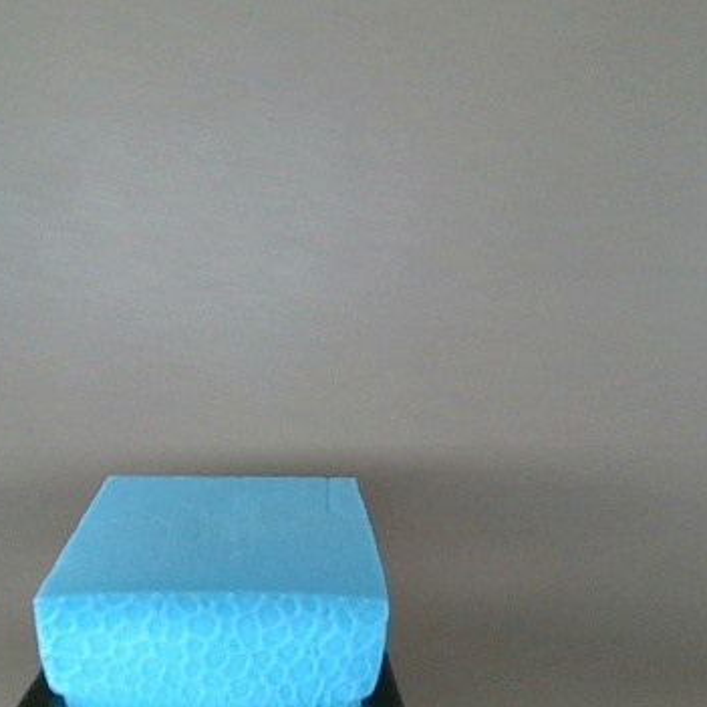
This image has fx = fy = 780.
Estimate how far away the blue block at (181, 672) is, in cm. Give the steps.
Actual size ≈ 6.1 cm
Edge pixels: (45, 672), (377, 672)
Size in the image = 377 - 45 = 332 px
Depth = focal length × actual size / size in the image = 780 × 6.1 / 332 = 14.3 cm
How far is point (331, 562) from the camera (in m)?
0.155
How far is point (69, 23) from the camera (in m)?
0.267
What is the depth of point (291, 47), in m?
0.270
